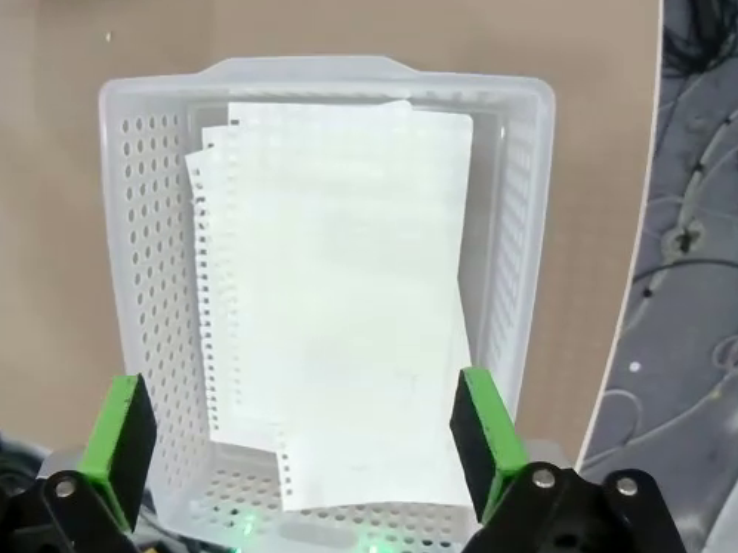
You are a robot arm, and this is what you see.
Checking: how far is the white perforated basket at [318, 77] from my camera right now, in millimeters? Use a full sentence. The white perforated basket at [318, 77] has a depth from the camera of 219 millimeters.
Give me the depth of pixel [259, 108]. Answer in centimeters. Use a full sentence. The z-distance from the camera to pixel [259, 108] is 29.5 centimeters.
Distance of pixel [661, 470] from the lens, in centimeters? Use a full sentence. Pixel [661, 470] appears at a camera distance of 130.4 centimeters.
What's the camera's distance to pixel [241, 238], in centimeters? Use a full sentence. Along the camera's viewing axis, pixel [241, 238] is 32.3 centimeters out.
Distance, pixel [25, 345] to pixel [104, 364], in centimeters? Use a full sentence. The real-world distance between pixel [25, 345] and pixel [104, 364] is approximately 8.7 centimeters.
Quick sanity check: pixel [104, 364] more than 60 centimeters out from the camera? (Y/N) N
